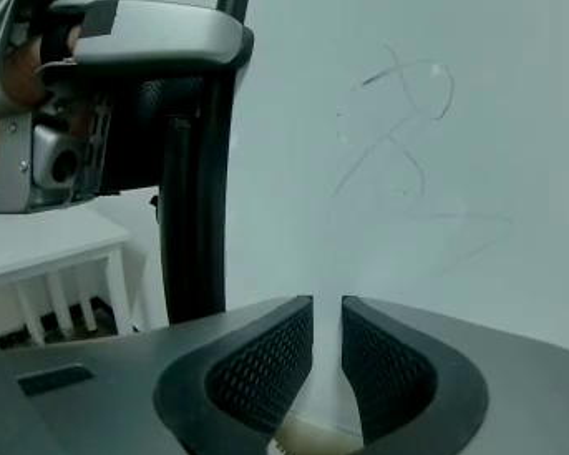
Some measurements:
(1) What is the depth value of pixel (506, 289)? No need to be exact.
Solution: 9 cm
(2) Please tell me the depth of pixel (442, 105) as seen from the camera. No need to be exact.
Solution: 8 cm
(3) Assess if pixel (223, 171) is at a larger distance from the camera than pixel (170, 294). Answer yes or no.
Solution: No
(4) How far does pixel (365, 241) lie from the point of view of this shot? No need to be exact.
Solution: 11 cm
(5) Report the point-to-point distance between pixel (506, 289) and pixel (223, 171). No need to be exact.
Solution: 15 cm
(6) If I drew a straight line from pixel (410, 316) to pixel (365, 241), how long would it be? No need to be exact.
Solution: 4 cm
